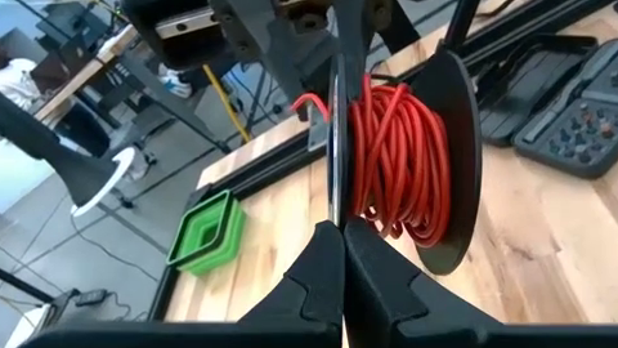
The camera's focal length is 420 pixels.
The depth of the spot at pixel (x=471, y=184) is 0.11m.
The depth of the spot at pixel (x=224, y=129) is 3.21m.
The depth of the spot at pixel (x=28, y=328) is 2.65m.
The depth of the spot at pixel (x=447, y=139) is 0.13m.
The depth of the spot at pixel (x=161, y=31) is 0.23m.
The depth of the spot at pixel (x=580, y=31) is 0.50m.
